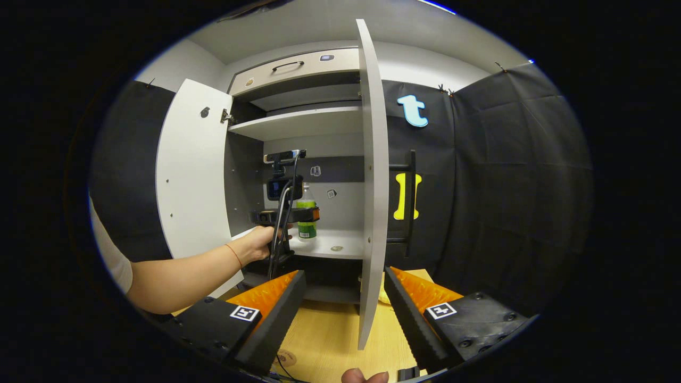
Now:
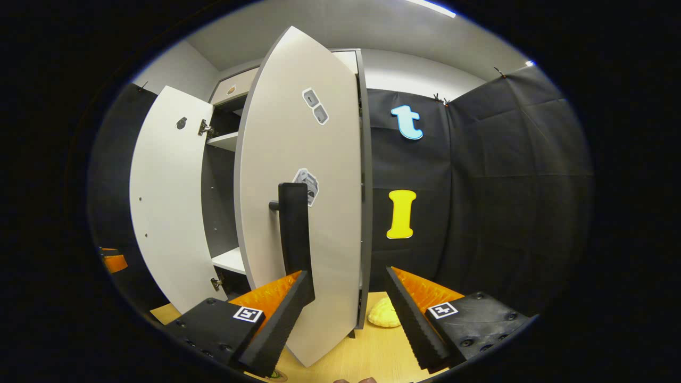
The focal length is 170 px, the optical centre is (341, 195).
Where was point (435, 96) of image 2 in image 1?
[440, 86]
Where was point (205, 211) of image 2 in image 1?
[226, 192]
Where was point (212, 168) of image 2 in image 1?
[232, 152]
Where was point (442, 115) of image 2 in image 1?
[447, 105]
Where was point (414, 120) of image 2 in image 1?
[419, 109]
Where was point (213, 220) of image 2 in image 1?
[233, 200]
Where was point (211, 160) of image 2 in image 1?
[232, 146]
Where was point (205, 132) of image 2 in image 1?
[226, 120]
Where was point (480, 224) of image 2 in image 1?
[482, 208]
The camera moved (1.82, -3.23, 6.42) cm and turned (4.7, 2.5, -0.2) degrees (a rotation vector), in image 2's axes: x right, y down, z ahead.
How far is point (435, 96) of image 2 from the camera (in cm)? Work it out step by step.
Match in image 1: (440, 86)
Lens distortion: too large to triangulate
Estimated depth: about 93.0 cm
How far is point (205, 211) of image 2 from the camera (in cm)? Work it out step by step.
Match in image 1: (226, 192)
Lens distortion: too large to triangulate
Estimated depth: about 42.2 cm
